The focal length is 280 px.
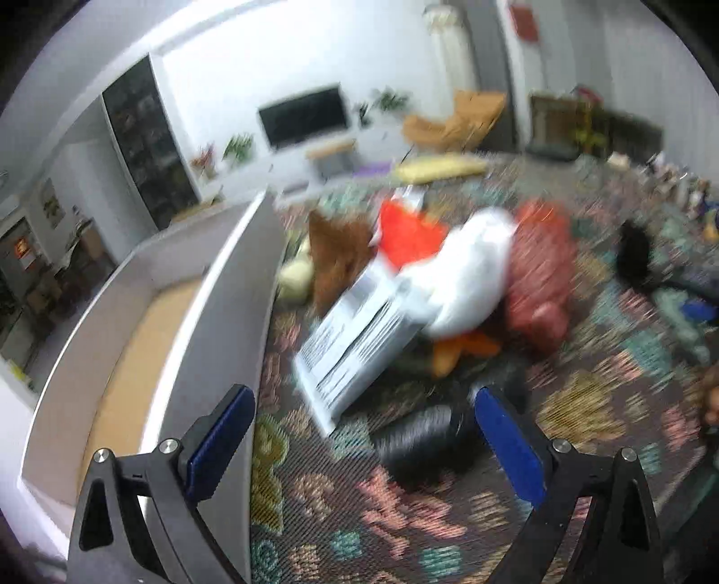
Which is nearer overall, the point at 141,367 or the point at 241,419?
the point at 241,419

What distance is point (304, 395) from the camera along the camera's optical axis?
0.22 meters

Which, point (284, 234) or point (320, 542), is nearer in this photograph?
point (320, 542)

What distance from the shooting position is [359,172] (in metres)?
2.46

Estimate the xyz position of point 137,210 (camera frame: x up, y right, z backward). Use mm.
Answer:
(1224, -2807, -2426)

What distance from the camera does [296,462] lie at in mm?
179

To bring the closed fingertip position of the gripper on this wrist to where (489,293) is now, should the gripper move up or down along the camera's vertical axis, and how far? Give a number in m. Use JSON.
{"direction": "up", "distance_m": 0.046}

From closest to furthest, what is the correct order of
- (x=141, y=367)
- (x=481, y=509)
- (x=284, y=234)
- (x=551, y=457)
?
(x=551, y=457) < (x=481, y=509) < (x=141, y=367) < (x=284, y=234)

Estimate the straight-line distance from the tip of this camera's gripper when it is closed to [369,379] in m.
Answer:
0.05

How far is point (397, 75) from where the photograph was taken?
207.8 centimetres

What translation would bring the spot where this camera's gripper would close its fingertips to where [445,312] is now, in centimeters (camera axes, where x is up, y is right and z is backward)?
(3.2, 5.7, -5.4)

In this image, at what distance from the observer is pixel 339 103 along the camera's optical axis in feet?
7.36

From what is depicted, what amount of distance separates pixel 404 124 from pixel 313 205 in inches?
75.61

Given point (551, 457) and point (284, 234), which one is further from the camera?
point (284, 234)

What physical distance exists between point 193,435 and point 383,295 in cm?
15.3

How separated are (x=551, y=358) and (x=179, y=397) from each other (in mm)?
273

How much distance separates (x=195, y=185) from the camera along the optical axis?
8.159 feet

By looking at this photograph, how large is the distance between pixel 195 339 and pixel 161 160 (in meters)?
3.44

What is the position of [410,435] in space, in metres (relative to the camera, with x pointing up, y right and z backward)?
(-0.072, 0.027, -0.145)

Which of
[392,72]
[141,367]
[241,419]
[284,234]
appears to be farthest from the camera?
[392,72]

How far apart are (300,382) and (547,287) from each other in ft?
0.69

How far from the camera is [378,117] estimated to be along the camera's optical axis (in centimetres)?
238.1

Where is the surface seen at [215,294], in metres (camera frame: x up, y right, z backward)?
(0.012, -0.117, -0.198)

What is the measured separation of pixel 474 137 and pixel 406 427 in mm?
2144

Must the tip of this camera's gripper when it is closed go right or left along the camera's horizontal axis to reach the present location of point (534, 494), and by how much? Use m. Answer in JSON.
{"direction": "right", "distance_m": 0.048}

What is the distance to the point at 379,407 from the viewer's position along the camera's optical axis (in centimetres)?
20.2

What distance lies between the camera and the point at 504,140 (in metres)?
2.00
